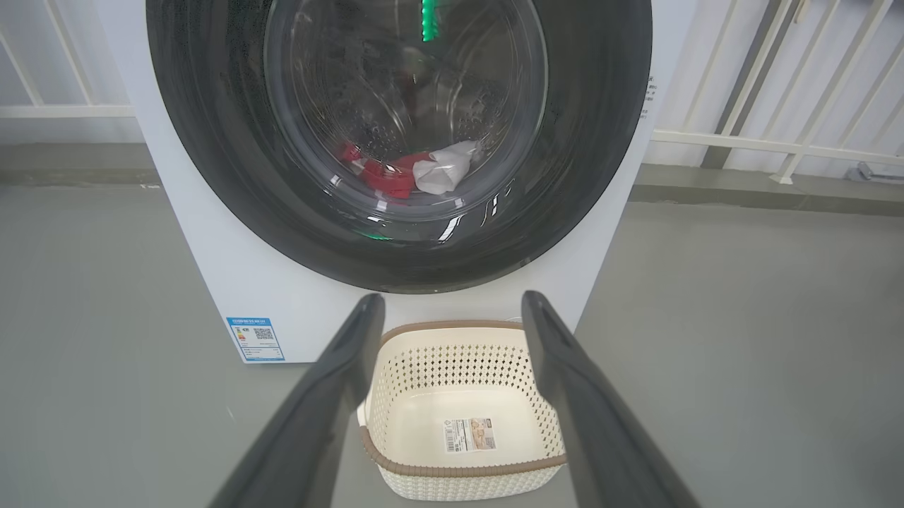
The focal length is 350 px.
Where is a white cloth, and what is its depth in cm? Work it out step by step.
Pixel: (441, 171)
Edges: (415, 180), (470, 161)
Apparent size = sqrt((470 - 415)**2 + (180 - 161)**2) = 58 px
Actual size ~ 9.0 cm
Depth = focal length * actual size / apparent size = 350 * 9.0 / 58 = 54.3 cm
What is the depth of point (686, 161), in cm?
163.7
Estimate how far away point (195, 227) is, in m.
0.459
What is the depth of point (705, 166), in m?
1.638
